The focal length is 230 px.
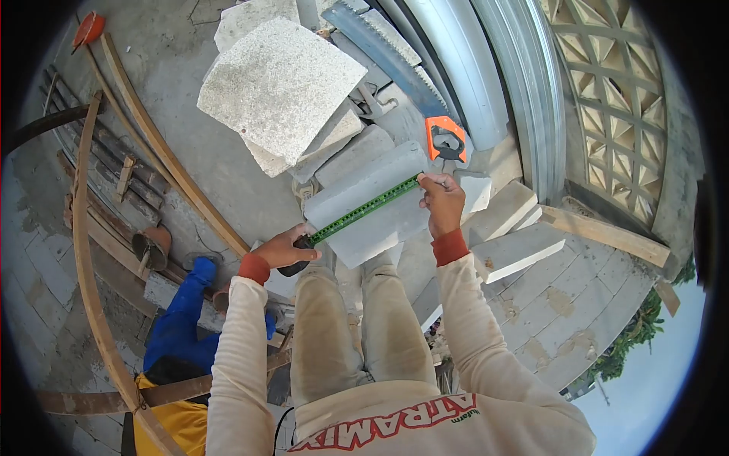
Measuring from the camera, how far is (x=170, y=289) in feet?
3.540

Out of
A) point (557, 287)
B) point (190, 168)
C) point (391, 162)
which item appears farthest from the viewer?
point (557, 287)

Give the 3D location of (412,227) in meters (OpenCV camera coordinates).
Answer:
(0.140, -0.017, 0.575)

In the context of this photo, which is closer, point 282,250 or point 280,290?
point 282,250

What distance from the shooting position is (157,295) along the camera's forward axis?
1.047 metres

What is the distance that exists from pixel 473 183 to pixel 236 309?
1100mm

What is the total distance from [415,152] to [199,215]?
105.3 cm

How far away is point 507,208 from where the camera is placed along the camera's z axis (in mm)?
1084

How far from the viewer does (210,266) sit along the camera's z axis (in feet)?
3.555

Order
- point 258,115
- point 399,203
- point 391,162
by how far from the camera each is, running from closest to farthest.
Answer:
point 258,115, point 391,162, point 399,203

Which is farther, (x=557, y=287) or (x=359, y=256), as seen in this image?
(x=557, y=287)

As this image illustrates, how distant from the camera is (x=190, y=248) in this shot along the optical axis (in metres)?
1.111

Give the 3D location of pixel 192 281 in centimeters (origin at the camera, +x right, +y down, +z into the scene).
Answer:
(-86.3, 24.5, 98.8)

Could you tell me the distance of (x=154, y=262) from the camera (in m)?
0.974

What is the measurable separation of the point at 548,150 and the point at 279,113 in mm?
1250

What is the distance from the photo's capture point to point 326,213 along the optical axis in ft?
1.646

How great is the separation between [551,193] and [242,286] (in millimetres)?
1705

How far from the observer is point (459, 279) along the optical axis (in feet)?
1.232

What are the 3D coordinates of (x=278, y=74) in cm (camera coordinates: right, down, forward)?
(-11.9, -24.1, 27.8)

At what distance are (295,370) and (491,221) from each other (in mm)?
1176

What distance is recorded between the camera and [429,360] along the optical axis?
48.4cm

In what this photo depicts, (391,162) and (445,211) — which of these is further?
(391,162)

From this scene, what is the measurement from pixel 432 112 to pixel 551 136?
2.643 ft
